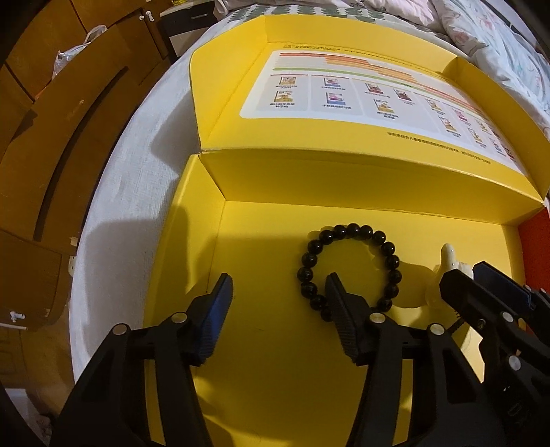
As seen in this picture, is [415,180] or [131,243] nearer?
[415,180]

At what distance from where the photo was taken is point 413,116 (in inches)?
4.64

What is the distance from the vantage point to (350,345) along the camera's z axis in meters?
0.071

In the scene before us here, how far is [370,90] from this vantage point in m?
0.136

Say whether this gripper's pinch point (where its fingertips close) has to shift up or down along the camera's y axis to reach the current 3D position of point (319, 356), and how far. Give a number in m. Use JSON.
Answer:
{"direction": "down", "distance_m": 0.045}

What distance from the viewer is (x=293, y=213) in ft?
0.489

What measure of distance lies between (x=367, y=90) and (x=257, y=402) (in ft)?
0.788

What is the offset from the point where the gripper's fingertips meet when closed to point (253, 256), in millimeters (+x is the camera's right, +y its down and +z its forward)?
(-15, -13, 9)

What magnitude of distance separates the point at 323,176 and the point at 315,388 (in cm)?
13.1

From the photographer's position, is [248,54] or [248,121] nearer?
[248,121]

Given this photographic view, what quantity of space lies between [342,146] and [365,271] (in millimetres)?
78

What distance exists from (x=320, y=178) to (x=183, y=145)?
0.123 m

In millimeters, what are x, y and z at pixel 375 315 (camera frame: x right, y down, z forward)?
(40, 37, 73)

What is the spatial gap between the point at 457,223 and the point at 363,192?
9.8 centimetres

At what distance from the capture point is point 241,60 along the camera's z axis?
140mm

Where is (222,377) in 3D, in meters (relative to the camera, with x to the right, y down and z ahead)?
(-0.035, 0.099, 0.108)

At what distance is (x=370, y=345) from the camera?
6.3 cm

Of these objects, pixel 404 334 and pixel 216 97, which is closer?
pixel 404 334

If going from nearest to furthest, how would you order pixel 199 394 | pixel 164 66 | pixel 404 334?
pixel 404 334
pixel 199 394
pixel 164 66

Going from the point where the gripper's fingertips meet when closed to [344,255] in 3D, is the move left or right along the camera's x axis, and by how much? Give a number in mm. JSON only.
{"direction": "right", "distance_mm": 44}

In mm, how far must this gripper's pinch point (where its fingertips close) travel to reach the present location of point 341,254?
45

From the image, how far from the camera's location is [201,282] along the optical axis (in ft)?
0.415

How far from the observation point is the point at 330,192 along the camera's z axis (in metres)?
0.134

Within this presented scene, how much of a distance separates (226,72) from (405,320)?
207 millimetres

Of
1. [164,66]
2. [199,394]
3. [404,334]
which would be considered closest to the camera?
[404,334]

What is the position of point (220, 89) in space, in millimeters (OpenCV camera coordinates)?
(-37, -89, 117)

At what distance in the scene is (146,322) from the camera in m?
0.076
